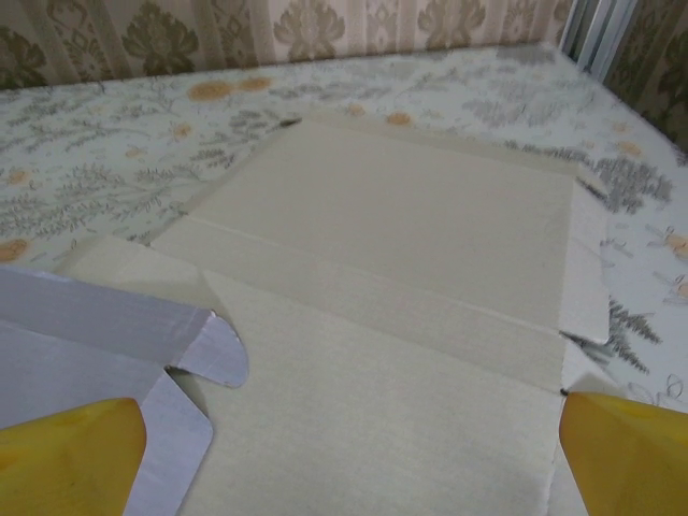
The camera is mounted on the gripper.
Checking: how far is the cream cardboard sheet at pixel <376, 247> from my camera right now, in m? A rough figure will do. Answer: 0.21 m
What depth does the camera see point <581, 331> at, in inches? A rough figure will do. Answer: 7 in
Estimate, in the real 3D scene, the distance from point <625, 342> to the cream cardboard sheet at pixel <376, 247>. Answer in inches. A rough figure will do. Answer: 5 in
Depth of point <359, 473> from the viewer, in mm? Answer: 136 mm
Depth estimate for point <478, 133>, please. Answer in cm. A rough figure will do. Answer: 32 cm
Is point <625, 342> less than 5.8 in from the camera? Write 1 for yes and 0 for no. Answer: 0
